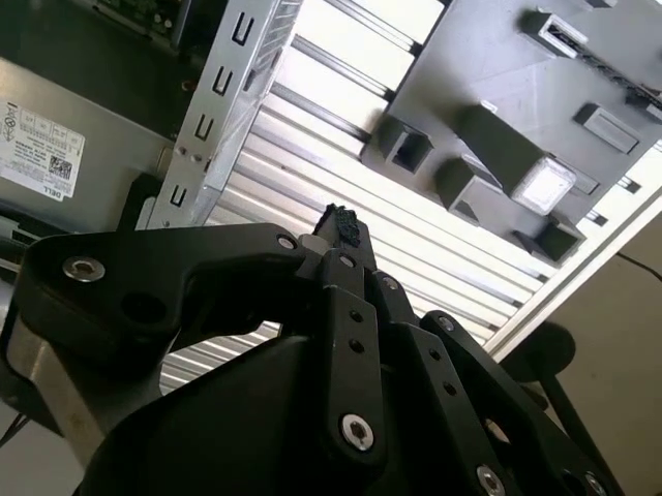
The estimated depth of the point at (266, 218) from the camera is 15.5 in.
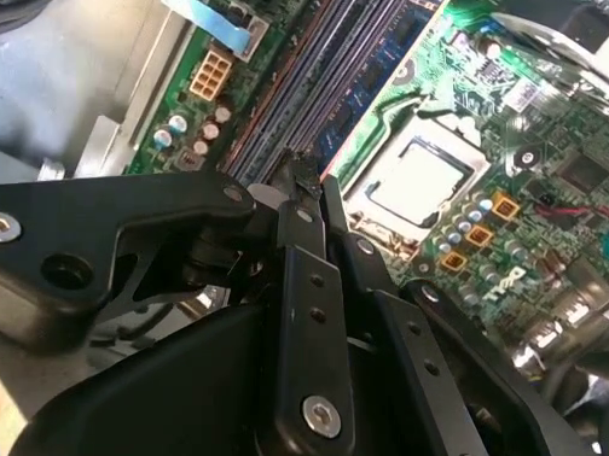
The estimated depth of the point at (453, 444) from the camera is 2.7 in.
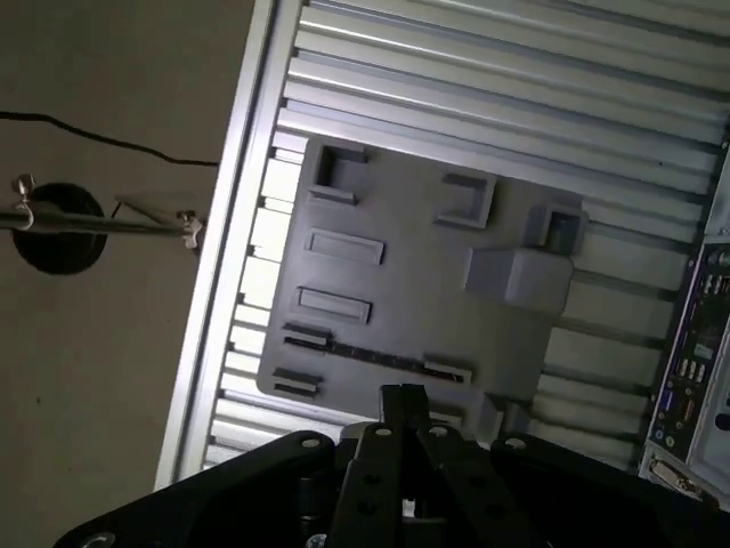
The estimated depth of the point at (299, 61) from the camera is 13.8 in.
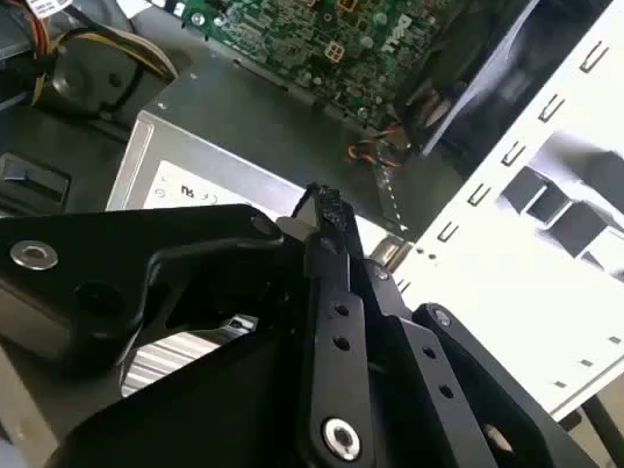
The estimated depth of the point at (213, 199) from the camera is 8.7 in.
